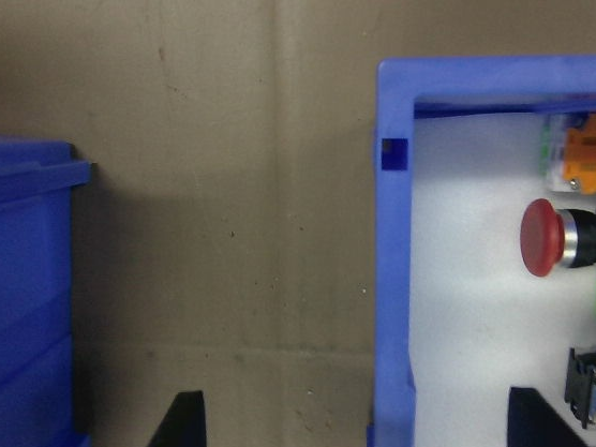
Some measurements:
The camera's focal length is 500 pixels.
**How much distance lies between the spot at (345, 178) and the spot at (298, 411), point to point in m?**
0.157 m

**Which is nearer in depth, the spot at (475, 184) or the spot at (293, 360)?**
the spot at (475, 184)

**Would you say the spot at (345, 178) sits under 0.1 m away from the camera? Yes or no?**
no

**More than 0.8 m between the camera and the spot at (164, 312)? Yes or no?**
no

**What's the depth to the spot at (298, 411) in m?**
0.329 m

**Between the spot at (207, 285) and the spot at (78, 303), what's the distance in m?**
0.089 m

